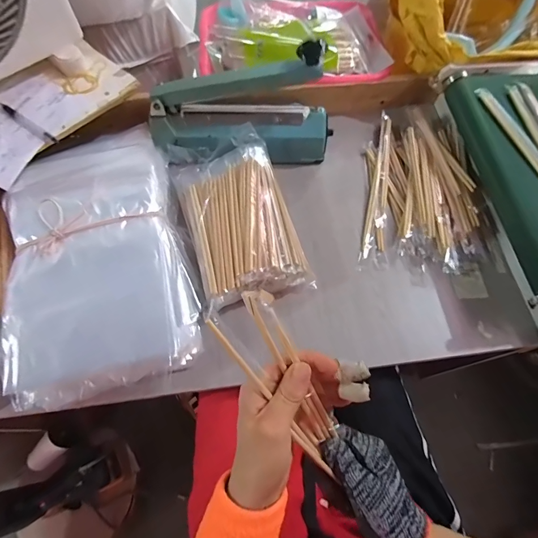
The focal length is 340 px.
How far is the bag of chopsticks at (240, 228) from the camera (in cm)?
53.9
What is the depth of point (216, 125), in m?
0.51
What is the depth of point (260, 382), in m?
0.27
